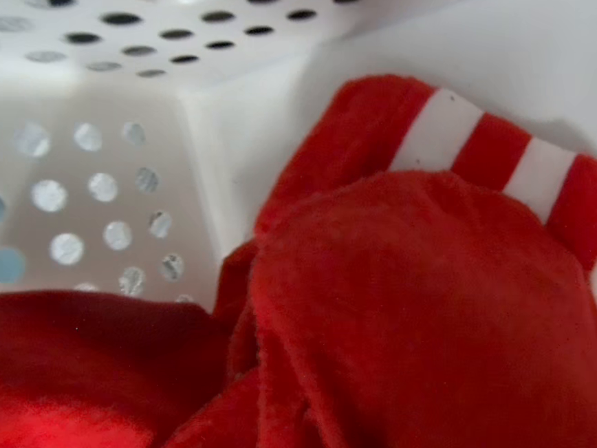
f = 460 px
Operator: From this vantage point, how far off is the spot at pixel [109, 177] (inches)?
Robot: Approx. 6.7 inches.
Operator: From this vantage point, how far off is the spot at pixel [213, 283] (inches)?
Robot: Approx. 7.7 inches.
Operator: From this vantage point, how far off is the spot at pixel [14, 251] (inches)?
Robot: Approx. 5.8 inches.
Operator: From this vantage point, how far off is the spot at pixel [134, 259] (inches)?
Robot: Approx. 6.8 inches.
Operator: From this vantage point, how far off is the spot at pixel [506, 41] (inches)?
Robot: Approx. 4.8 inches.
